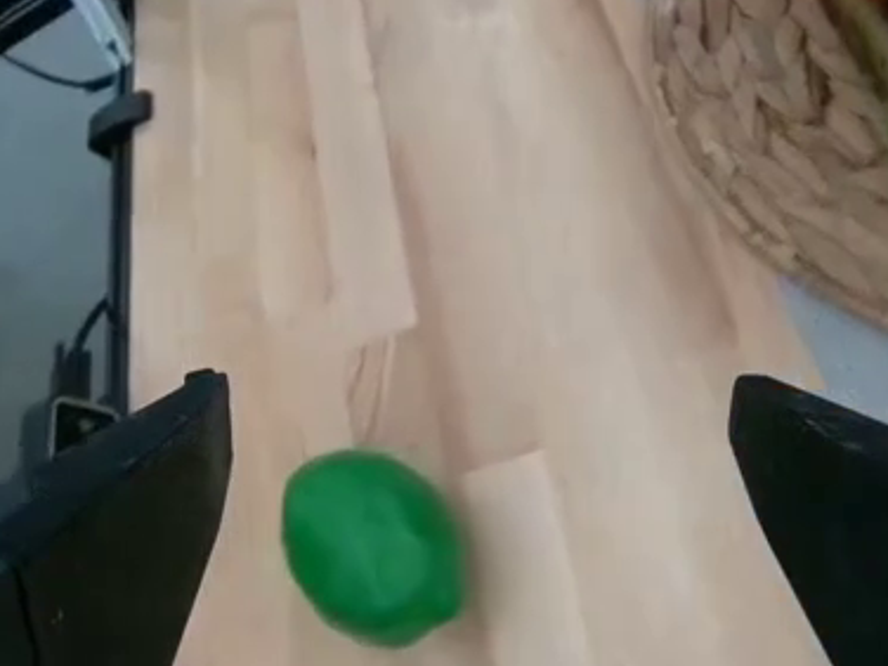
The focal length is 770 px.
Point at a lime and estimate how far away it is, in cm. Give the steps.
Pixel: (374, 544)
Opposite edges: (321, 456), (428, 634)
Size in pixels = √((428 − 321)² + (634 − 456)²) = 208 px
Physical size ≈ 8.1 cm
Distance from the camera = focal length × physical size / size in pixels = 770 × 8.1 / 208 = 30.0 cm
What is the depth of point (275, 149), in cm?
48.5
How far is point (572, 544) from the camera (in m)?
0.31
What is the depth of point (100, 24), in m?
0.60
